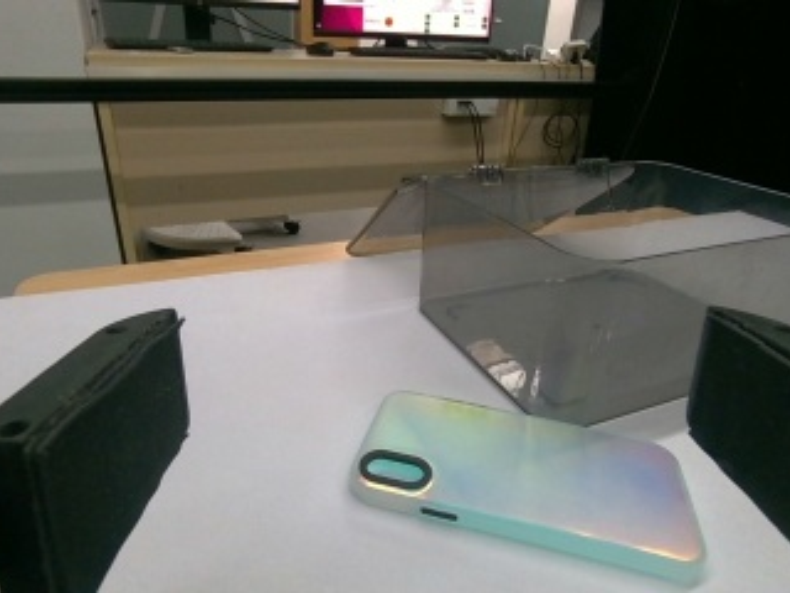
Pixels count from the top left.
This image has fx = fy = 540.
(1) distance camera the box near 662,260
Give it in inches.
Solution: Maybe 9.8 inches.
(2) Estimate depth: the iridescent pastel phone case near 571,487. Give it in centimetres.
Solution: Depth: 24.0 centimetres.
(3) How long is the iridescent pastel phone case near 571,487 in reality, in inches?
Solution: 5.8 inches.
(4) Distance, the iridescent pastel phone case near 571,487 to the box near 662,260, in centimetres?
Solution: Straight line: 11.3 centimetres.
